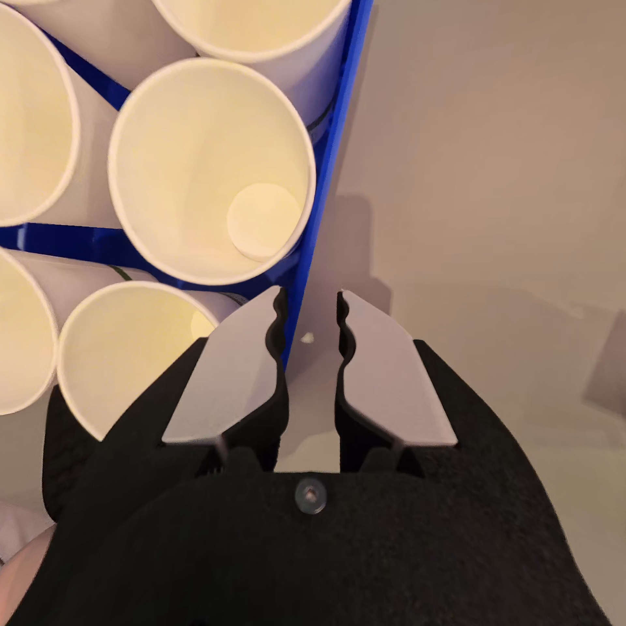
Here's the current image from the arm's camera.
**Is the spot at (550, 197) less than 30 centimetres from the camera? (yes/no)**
yes

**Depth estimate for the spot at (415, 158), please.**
20.7 centimetres

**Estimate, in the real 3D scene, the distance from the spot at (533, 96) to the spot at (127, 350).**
32.9 centimetres

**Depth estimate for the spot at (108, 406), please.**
14.0 centimetres

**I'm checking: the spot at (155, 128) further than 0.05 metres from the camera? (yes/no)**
yes

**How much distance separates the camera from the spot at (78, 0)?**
10.8 centimetres

